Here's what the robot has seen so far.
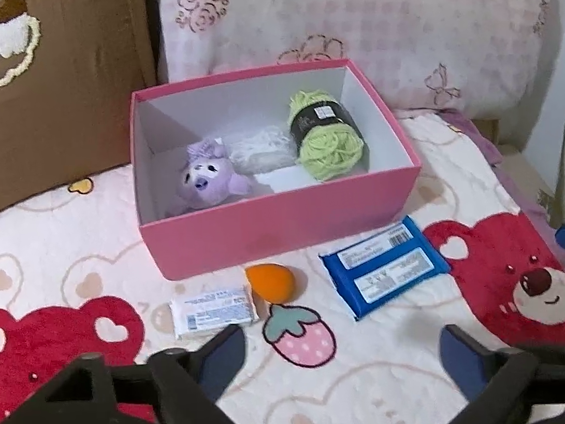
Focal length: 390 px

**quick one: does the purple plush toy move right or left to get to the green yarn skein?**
Right

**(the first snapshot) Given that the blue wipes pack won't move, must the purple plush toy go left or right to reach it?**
Right

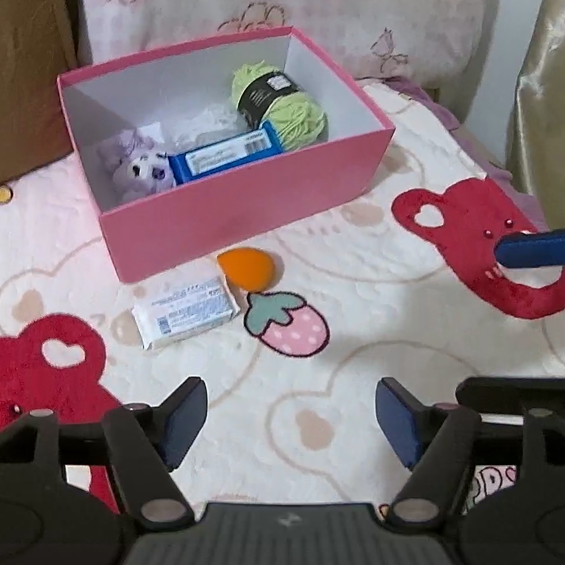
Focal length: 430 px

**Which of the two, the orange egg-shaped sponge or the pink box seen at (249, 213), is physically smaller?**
The orange egg-shaped sponge

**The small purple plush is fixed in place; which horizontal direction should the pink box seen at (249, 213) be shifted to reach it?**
Left

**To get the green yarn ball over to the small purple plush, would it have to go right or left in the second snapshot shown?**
Left

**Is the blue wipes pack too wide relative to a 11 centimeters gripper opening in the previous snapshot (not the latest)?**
No

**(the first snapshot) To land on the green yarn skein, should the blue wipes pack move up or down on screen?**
Up

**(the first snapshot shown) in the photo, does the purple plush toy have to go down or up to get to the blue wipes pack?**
Down

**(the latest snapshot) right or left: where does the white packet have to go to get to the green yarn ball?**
Right

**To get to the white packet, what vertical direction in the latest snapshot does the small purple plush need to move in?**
Down

